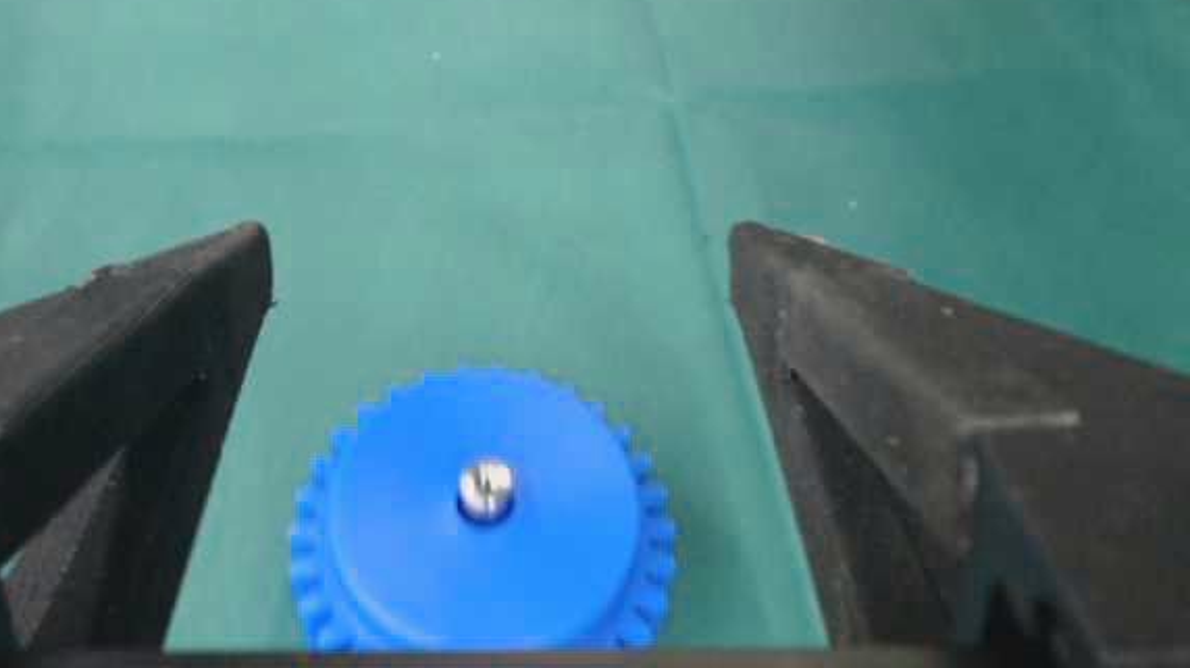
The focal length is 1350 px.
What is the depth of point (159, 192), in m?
0.387
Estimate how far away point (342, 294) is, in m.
0.369
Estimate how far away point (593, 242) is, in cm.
38.3
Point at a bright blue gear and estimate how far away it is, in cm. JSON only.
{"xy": [392, 573], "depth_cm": 27.3}
